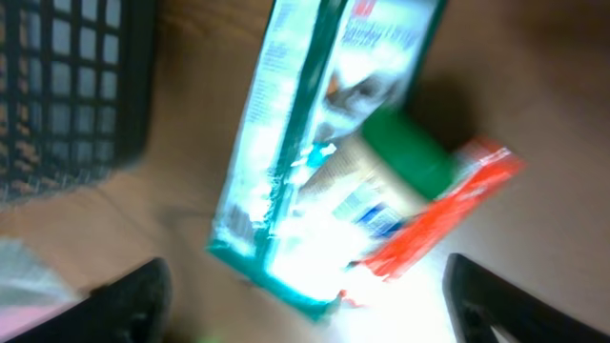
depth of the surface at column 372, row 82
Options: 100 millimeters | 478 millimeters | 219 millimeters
219 millimeters
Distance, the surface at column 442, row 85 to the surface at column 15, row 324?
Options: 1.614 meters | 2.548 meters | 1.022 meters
1.022 meters
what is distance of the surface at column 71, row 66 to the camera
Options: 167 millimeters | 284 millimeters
284 millimeters
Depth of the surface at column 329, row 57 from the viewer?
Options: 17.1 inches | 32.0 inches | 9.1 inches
9.1 inches
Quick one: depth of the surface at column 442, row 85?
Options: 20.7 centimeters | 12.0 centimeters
20.7 centimeters
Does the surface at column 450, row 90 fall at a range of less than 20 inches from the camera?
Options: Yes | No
Yes
